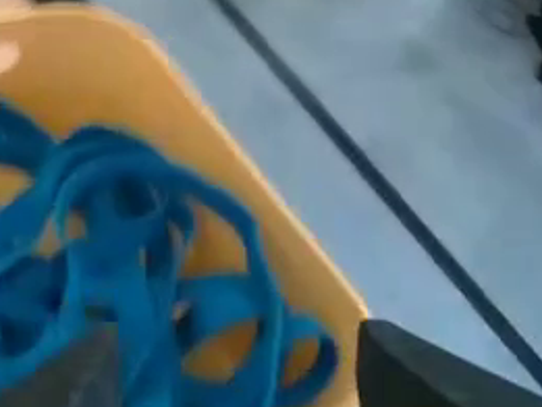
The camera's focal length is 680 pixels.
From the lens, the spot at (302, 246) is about 0.270 m away.
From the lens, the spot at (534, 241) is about 1.995 m away.
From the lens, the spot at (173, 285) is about 0.276 m away.
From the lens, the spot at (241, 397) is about 0.261 m away.
